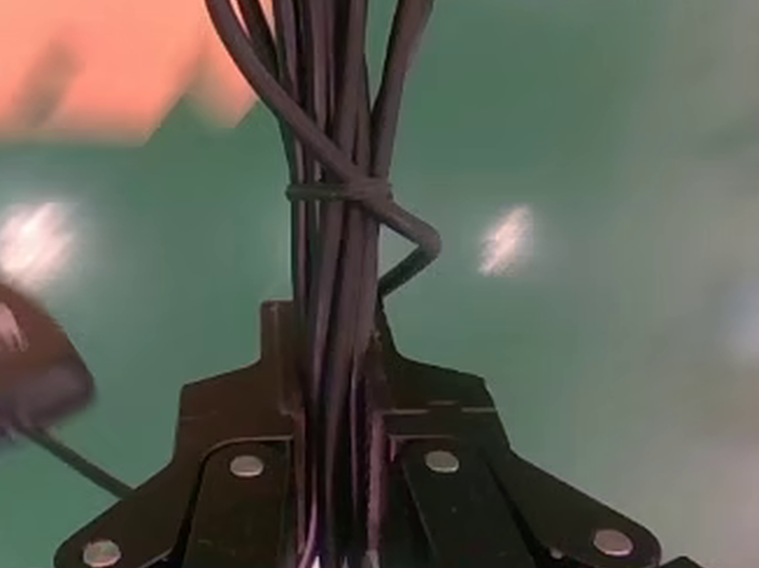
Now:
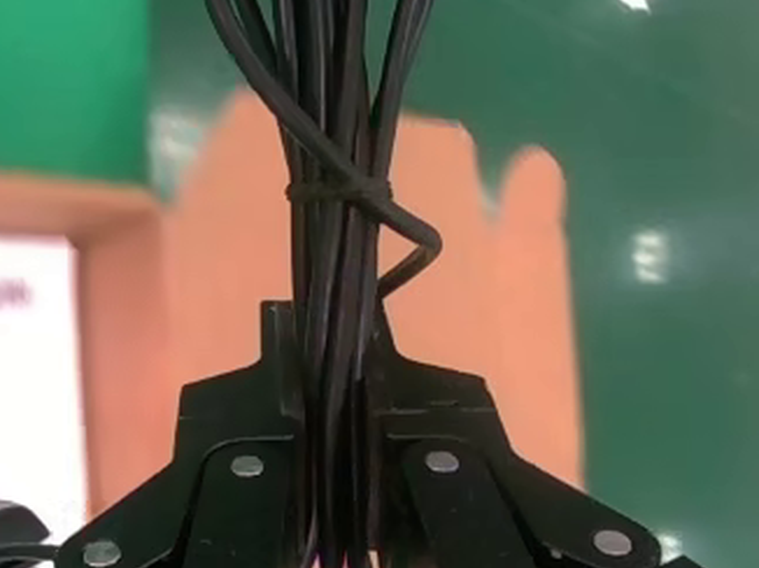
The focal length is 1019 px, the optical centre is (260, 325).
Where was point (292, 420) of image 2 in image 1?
on the gripper
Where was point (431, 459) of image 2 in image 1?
on the gripper
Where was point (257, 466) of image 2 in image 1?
on the gripper
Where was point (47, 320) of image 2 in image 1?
out of view
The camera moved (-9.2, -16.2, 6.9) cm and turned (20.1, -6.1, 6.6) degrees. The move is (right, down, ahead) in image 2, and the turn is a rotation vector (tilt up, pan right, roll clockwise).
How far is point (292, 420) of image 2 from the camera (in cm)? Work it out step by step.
In image 1: it moves with the camera, so can't triangulate
Depth: about 12.6 cm
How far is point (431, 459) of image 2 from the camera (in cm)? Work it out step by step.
In image 1: it moves with the camera, so can't triangulate
Depth: about 11.5 cm
